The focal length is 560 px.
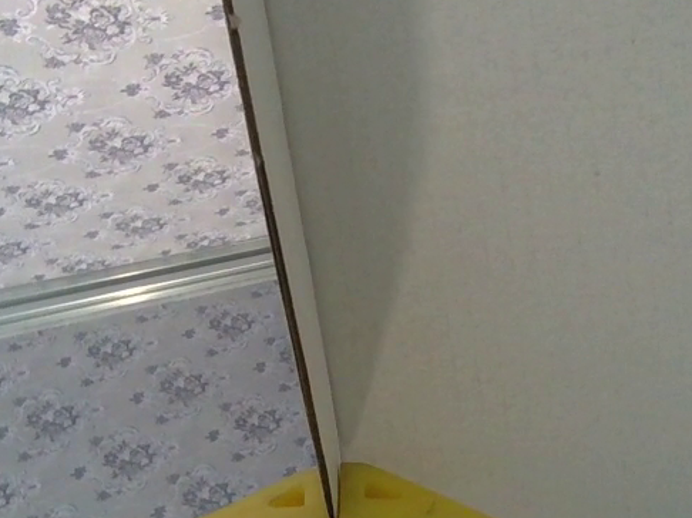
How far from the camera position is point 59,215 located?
19.59 inches

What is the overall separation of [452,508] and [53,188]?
483 mm

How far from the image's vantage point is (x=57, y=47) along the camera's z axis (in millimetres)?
363

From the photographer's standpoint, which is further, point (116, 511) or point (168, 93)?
point (116, 511)

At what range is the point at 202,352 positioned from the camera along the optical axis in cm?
59.6

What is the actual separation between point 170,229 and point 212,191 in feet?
0.228

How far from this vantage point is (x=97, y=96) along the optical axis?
0.405 meters

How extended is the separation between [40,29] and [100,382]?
35.0 cm

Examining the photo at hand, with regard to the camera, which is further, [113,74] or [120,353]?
[120,353]

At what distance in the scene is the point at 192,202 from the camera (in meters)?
0.549

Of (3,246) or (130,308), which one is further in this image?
(130,308)

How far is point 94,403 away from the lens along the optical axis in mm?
549

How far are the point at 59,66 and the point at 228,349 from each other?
0.331 m

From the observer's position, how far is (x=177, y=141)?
0.470m

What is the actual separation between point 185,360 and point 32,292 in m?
0.174

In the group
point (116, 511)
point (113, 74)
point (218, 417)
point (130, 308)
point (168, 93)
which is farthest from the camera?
point (130, 308)

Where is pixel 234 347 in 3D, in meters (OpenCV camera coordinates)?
(-0.123, 0.098, 0.604)

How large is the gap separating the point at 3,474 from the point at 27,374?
99 millimetres

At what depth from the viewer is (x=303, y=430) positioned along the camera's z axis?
0.572 m

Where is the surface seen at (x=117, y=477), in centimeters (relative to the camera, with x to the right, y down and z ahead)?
(-22.0, 21.0, 51.7)

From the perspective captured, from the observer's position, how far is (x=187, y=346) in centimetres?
59.6

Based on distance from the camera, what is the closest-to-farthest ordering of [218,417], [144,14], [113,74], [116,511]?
[144,14] < [113,74] < [116,511] < [218,417]

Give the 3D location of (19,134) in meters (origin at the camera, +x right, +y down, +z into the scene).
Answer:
(-0.244, -0.093, 0.409)
